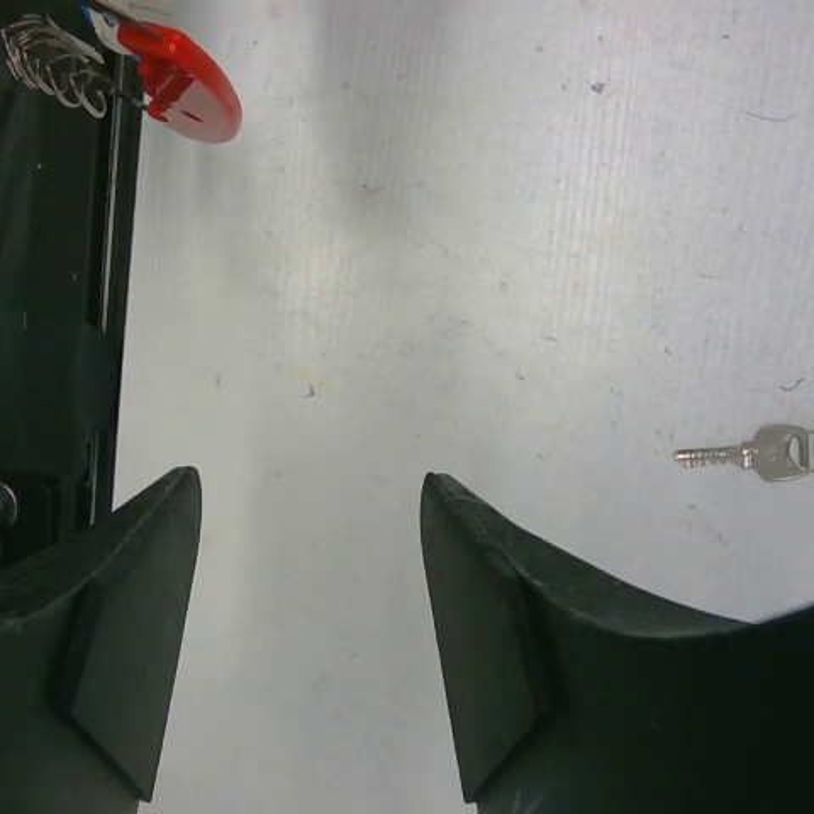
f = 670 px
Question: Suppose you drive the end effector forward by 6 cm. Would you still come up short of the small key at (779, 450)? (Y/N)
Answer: Y.

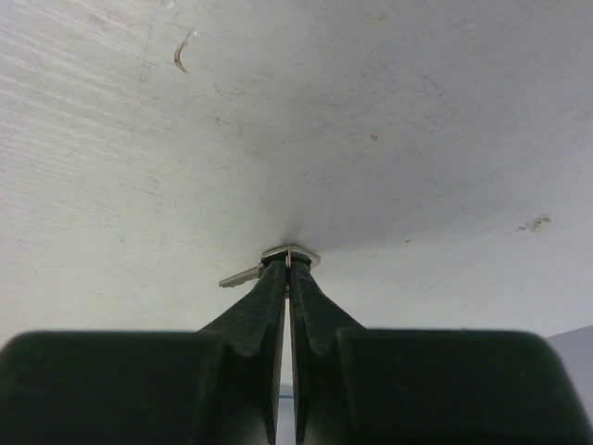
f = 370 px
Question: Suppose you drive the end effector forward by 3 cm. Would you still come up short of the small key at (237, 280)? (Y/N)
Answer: N.

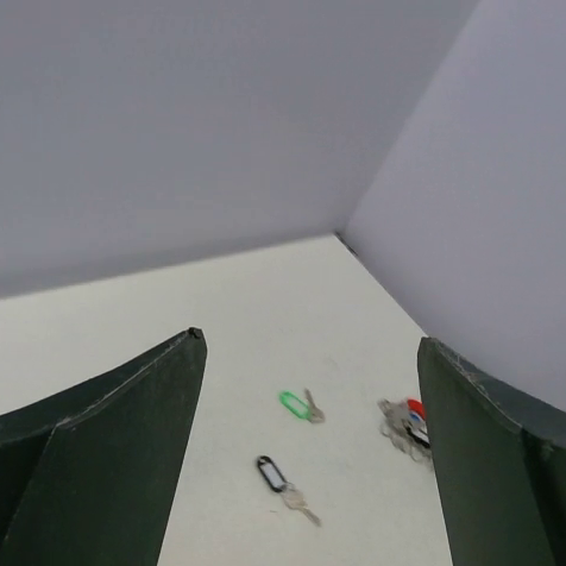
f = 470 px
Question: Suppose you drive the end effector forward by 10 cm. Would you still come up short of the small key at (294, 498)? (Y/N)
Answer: N.

